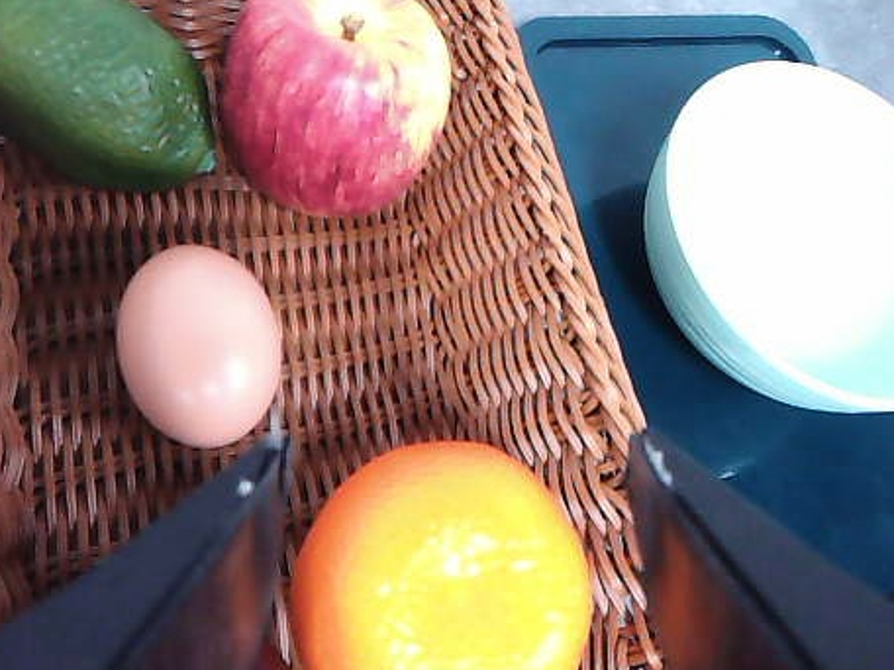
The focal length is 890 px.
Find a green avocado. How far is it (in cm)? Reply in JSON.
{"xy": [61, 61], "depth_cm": 24.8}
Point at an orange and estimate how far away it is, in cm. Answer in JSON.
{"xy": [440, 588], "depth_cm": 21.4}
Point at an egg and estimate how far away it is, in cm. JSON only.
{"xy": [197, 324], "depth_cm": 24.4}
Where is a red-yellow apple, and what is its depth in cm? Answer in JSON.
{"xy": [336, 95], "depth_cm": 25.5}
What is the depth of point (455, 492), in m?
0.23
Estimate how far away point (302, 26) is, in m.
0.26
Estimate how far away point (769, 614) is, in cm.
8.1
